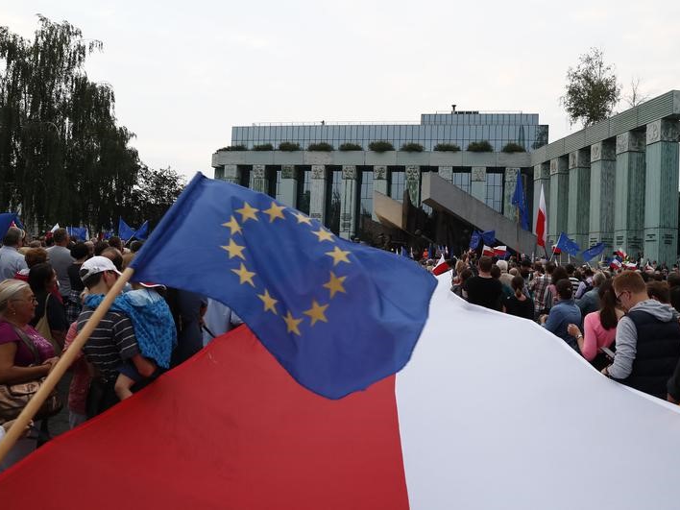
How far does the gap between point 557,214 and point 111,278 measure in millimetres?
38410

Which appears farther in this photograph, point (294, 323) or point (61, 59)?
point (61, 59)

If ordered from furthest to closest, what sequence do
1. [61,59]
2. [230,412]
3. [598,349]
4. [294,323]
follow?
[61,59] → [598,349] → [230,412] → [294,323]

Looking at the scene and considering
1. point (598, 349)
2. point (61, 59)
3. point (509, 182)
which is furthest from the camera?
point (509, 182)

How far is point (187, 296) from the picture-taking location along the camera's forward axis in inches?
190

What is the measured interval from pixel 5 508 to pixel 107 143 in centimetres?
2961

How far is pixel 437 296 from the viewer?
4584mm

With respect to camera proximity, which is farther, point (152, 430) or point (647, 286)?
point (647, 286)

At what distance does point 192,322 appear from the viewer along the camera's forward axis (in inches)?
191

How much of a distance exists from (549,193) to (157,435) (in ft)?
140

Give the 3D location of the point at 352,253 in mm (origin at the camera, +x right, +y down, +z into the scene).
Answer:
(48, -8, 2631)

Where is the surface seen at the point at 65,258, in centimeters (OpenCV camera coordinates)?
(-342, 5, 823)

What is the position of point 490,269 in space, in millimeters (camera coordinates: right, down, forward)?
(1749, 168, 7633)

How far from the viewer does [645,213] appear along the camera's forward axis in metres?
29.8

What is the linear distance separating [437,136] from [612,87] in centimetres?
2229

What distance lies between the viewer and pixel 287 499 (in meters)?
2.56

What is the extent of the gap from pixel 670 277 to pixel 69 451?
311 inches

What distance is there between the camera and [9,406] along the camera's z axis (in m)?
3.82

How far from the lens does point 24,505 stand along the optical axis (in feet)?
7.27

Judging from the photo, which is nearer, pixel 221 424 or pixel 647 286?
pixel 221 424

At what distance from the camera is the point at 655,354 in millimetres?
4275

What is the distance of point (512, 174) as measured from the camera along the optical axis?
1997 inches

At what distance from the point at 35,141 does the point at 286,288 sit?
2906cm
